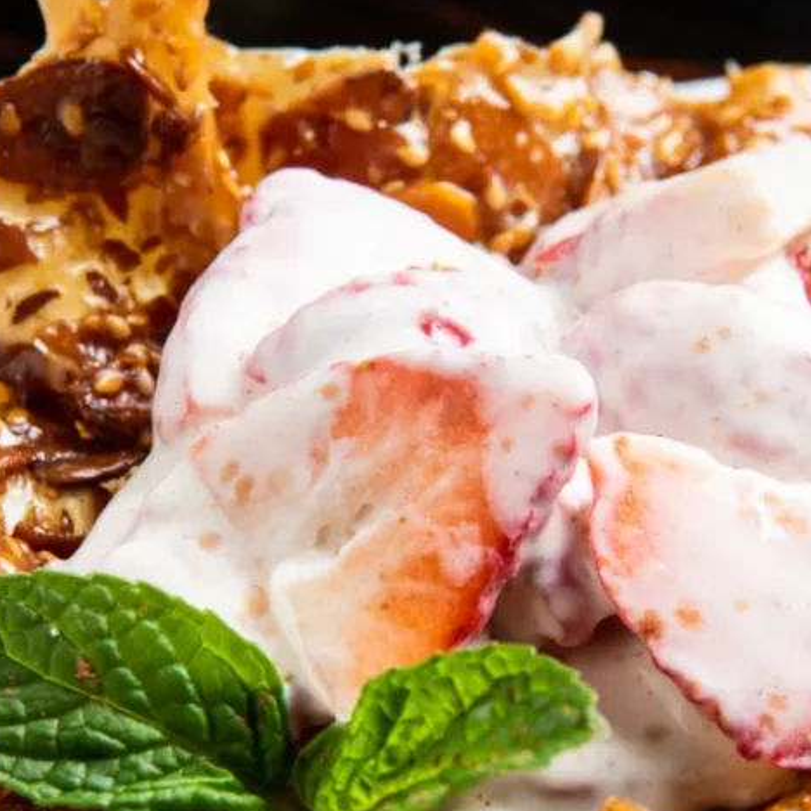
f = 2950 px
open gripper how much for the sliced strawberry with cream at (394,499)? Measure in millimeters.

Roughly 26 mm

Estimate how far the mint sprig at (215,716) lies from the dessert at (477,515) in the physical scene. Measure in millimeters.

Roughly 28 mm

